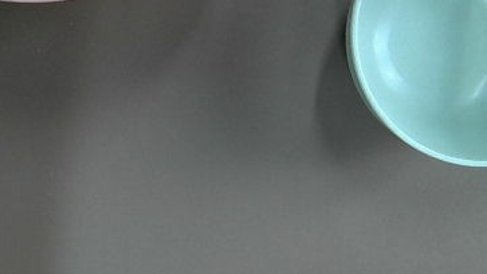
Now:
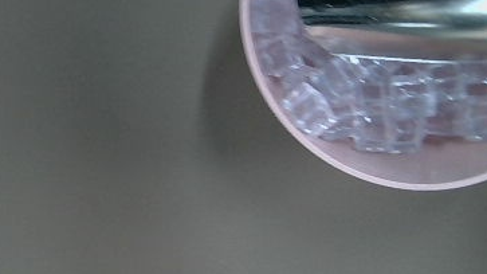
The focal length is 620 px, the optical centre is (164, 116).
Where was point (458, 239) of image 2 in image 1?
[185, 105]
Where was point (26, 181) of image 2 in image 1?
out of view
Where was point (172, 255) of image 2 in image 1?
out of view
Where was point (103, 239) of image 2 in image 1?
out of view
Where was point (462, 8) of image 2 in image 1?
out of view
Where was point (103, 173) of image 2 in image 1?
out of view
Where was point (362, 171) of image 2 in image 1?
out of view
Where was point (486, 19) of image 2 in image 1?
out of view
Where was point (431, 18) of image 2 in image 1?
out of view
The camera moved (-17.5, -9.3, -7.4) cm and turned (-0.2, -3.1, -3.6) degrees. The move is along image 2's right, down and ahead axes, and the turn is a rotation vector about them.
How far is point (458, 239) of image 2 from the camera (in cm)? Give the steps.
In image 1: (185, 105)
Lens distortion: small
Without the rotation = (185, 105) rotated by (0.2, 3.1, 3.6) degrees = (219, 105)
Parallax in x = 219 - 458 = -239 px
Pixels from centre = 219 - 164 = 55 px
Depth = (focal length * move right - pixels from centre * move ahead) / parallax = (620 * (-17.5) - 55 * (-7.4)) / (-239) = (-10850 - (-407)) / (-239) = -10443 / (-239) = 43.7 cm
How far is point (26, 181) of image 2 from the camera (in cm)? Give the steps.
In image 1: out of view, so can't triangulate
Estimated depth: about 43.9 cm
